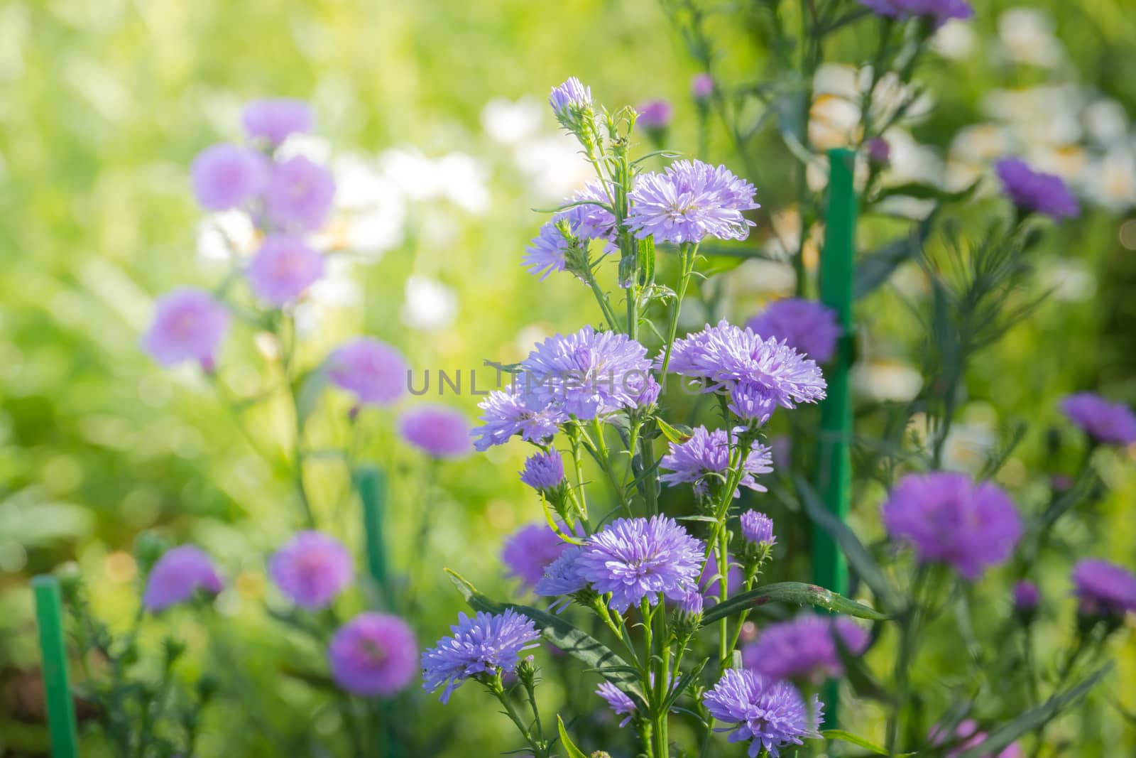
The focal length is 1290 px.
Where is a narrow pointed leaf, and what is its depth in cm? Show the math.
Position in the image: (791, 596)
Edges: (702, 614), (889, 616)
Size in the image = sqrt((889 - 702)^2 + (616 - 614)^2) = 187 px
True size ≈ 4.9 cm
Depth = focal length * true size / size in the image = 1290 * 4.9 / 187 = 33.8 cm
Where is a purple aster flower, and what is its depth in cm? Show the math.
Position in the image: (747, 369)
Edges: (674, 347), (823, 392)
Size in the image = sqrt((823 - 674)^2 + (392 - 347)^2) = 156 px
True size ≈ 4.0 cm
Depth = focal length * true size / size in the image = 1290 * 4.0 / 156 = 33.1 cm
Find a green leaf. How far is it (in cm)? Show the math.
Position in the image: (559, 636)
Edges: (446, 570), (645, 698)
Size in the image = sqrt((645 - 446)^2 + (698 - 570)^2) = 237 px
True size ≈ 6.4 cm
Depth = focal length * true size / size in the image = 1290 * 6.4 / 237 = 34.8 cm
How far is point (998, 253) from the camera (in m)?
0.447
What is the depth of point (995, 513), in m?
0.297
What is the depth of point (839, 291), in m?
0.479
